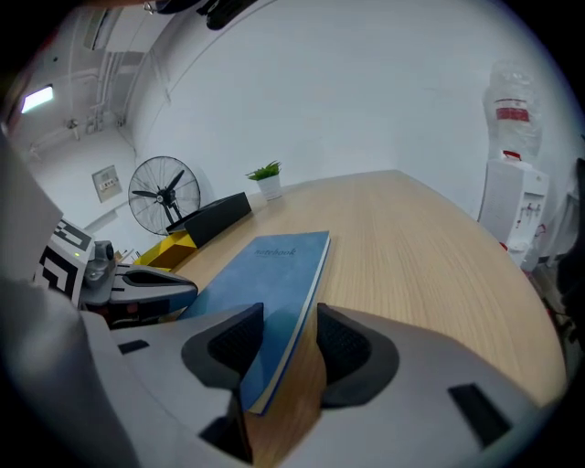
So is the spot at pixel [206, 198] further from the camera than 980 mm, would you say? Yes.
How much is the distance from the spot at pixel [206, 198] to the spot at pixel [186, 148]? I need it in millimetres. 557 mm.
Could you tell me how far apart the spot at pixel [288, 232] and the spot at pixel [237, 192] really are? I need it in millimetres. 997 mm.
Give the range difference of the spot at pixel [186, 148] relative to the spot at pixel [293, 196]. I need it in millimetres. 476 mm.
